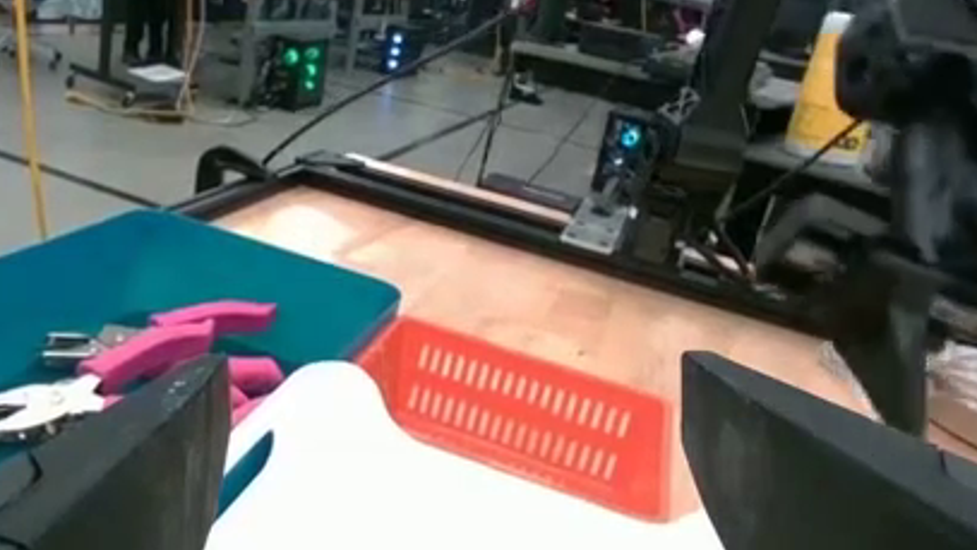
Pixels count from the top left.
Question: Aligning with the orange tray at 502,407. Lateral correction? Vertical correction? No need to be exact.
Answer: 6 cm to the right and 18 cm down

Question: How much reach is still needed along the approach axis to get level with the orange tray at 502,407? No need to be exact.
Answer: about 29 cm

